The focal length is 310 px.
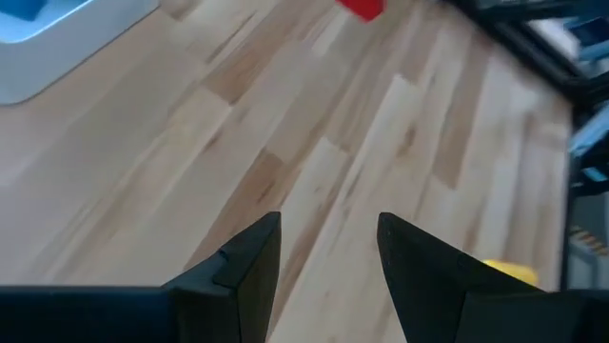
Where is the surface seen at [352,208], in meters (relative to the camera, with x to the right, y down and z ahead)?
(0.047, 0.034, 0.315)

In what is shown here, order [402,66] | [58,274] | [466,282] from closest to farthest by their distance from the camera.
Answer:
[466,282], [58,274], [402,66]

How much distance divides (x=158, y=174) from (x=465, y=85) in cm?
41.9

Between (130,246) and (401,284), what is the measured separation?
0.718ft

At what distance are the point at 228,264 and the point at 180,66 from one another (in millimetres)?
276

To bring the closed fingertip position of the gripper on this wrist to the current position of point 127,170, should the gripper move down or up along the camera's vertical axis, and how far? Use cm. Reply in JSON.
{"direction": "up", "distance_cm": 2.3}

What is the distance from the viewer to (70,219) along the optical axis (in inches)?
8.86

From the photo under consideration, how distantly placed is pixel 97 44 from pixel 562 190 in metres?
0.606

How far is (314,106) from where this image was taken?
1.099ft

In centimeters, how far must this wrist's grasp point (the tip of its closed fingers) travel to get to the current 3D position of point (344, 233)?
19.9

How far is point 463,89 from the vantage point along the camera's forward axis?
1.436 feet

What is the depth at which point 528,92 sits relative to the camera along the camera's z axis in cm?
49.7

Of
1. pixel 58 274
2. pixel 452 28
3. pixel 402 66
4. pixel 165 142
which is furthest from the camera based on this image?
pixel 452 28

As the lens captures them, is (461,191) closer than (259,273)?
No

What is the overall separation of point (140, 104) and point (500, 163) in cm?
44.0

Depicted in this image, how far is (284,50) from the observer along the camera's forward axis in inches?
13.48

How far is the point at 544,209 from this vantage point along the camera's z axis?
0.425 m

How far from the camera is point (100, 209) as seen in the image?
234mm

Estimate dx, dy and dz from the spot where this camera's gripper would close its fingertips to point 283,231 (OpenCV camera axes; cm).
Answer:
(-3.2, 3.2, 17.2)

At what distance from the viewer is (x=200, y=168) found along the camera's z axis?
0.888ft

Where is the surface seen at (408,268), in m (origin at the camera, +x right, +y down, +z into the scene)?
(0.028, 0.025, 0.083)

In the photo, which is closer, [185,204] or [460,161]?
[185,204]

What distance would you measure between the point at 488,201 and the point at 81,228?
43.0 centimetres

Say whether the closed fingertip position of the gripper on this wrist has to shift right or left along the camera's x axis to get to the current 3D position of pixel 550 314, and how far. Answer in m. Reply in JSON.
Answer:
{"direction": "right", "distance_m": 0.024}

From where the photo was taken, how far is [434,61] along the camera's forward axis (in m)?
0.433

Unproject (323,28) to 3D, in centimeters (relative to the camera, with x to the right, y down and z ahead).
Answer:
(2.0, -17.8, 37.3)

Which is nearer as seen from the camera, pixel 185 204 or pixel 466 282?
pixel 466 282
